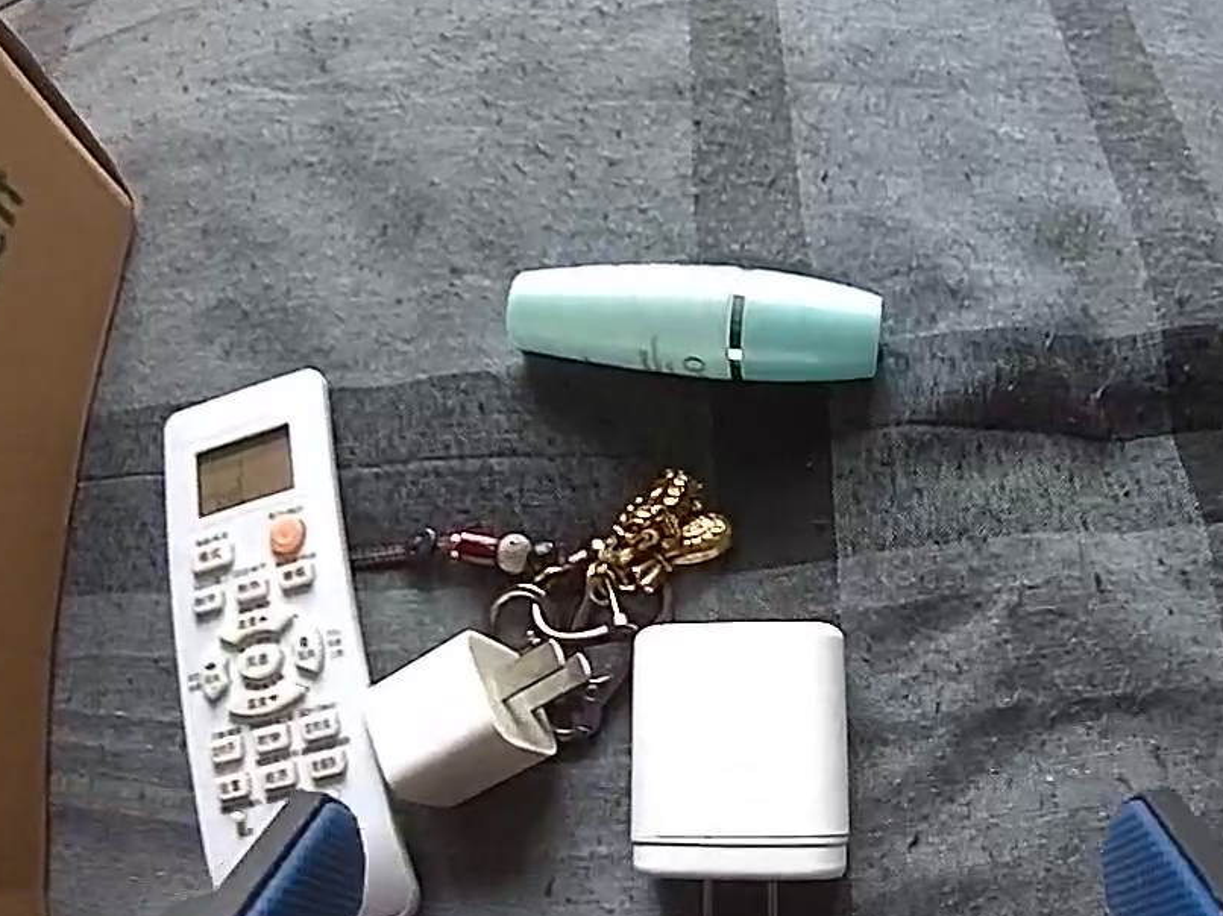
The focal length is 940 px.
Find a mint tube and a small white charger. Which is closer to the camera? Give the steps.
Mint tube: at (698, 325), depth ≈ 20.4 cm
Small white charger: at (463, 715), depth ≈ 17.5 cm
Depths: 17.5 < 20.4
Closer: small white charger
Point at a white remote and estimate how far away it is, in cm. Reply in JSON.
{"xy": [273, 621], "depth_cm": 19.1}
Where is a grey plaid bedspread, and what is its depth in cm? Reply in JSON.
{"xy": [911, 14], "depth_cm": 25.5}
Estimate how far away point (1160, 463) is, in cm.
20.8
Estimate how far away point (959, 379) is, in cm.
21.2
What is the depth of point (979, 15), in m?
0.26
